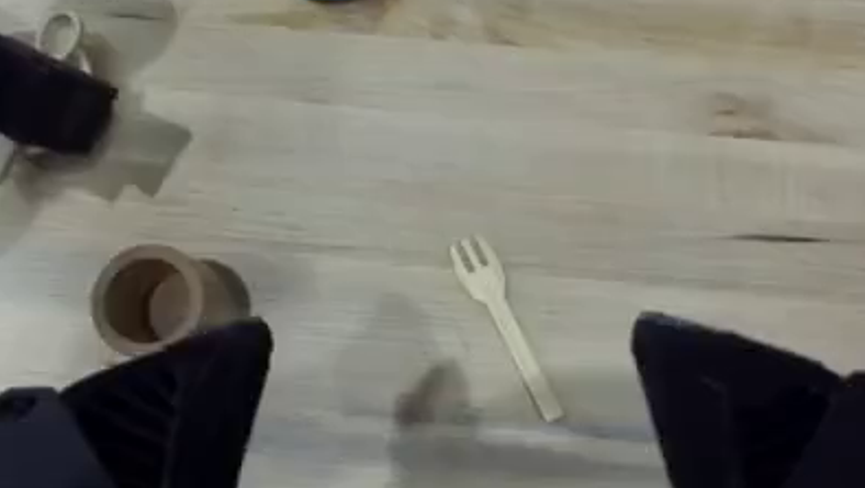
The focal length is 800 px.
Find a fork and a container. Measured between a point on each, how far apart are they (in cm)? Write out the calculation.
Fork: at (506, 317), depth ≈ 45.0 cm
Container: at (154, 302), depth ≈ 43.4 cm
Gap in the image plane ≈ 19.2 cm
Depth gap = 45.0 − 43.4 = 1.6 cm
Distance = √(gap in the image plane² + depth gap²) = √(19.2² + 1.6²) = 19.3 cm
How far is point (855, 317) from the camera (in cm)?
44.8
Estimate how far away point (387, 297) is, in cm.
45.8
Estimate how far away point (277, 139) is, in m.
0.47
